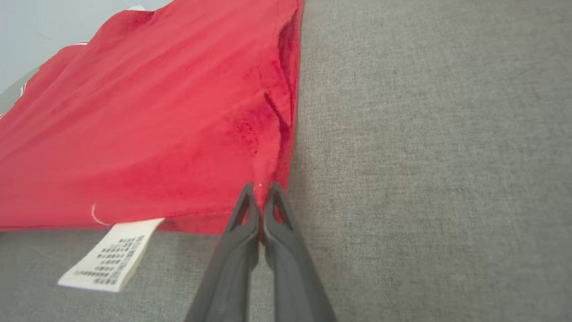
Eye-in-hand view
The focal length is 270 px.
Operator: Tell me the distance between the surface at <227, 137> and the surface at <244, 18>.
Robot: 0.143 meters
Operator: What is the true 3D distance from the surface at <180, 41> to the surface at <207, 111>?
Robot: 0.119 meters
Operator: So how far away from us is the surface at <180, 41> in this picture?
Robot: 0.258 meters
